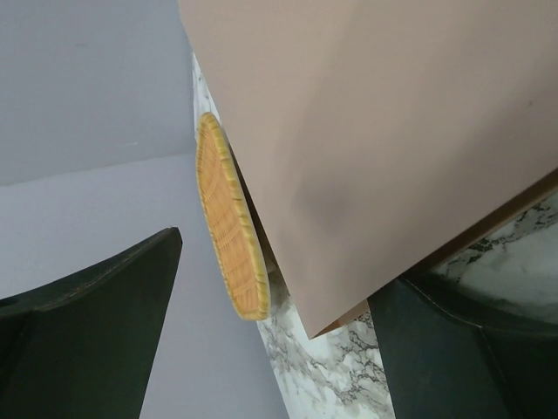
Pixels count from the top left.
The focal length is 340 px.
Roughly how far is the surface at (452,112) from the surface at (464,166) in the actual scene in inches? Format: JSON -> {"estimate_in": 0.6}
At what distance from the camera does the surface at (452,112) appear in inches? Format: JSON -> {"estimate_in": 3.4}
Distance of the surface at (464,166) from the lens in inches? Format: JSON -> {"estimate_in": 3.4}
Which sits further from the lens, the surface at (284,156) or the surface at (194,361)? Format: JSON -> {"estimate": "surface at (194,361)"}
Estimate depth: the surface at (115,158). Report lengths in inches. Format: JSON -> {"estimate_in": 21.5}
